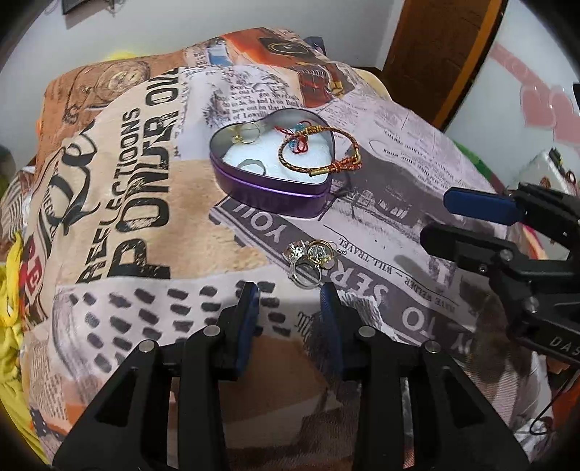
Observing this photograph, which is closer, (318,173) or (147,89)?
(318,173)

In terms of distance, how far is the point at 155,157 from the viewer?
16.1 centimetres

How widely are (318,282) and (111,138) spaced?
25.3 centimetres

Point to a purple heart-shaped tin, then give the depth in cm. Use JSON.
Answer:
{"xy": [270, 192], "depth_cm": 14.7}

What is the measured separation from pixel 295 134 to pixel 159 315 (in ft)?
0.541

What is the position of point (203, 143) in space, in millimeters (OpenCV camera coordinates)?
(-80, -82, 181)

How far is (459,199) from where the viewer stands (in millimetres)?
111

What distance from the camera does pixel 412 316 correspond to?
0.391 feet

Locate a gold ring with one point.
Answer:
(248, 131)

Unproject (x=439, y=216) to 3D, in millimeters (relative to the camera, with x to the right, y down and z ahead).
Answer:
(124, -15, 157)

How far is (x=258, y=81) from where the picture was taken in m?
0.228

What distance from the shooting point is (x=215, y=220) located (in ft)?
0.509

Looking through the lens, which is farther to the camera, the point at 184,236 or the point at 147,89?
the point at 147,89

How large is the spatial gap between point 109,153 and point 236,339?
0.227 meters

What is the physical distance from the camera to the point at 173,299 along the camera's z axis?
0.110 meters

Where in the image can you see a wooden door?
(435, 54)

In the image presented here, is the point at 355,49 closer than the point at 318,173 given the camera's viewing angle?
No

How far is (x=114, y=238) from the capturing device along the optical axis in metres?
0.109

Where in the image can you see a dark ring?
(252, 165)

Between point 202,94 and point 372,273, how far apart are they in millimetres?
235

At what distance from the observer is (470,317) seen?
111 mm
